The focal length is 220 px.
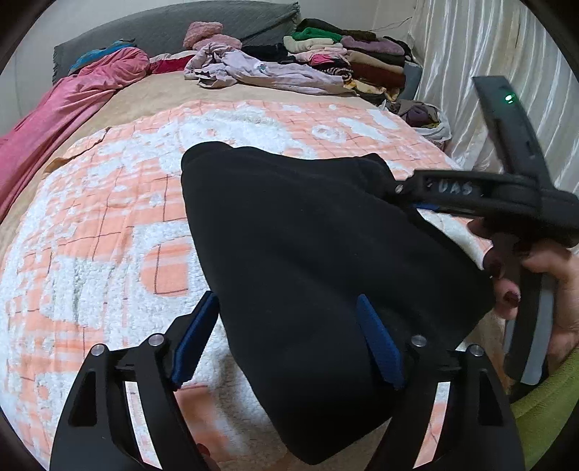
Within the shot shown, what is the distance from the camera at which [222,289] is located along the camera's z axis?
0.130 m

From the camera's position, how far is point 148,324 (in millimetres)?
133

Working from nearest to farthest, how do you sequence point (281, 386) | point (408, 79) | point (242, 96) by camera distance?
1. point (281, 386)
2. point (242, 96)
3. point (408, 79)

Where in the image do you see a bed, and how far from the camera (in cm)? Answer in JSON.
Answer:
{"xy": [152, 94], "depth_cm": 56.3}

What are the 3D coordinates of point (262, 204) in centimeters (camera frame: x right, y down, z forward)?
(-1.7, -2.4, 15.4)

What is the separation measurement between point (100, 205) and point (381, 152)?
1.487ft

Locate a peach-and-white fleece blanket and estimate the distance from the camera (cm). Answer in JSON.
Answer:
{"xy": [108, 217], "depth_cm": 18.6}

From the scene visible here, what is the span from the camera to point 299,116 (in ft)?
1.429

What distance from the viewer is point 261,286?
4.94 inches

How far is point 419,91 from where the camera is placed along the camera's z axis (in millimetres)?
1291

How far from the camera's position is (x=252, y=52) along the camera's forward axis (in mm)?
1204

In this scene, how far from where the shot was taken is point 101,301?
132 millimetres

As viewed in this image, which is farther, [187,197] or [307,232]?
[187,197]

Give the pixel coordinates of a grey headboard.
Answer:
(173, 25)

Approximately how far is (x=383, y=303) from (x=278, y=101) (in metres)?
0.573

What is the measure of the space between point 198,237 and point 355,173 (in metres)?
0.157

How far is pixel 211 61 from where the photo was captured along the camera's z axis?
695mm

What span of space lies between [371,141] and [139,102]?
27.79 inches

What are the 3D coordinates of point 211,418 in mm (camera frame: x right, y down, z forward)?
(-48, 113, 100)

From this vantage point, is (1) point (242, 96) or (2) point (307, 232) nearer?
(2) point (307, 232)
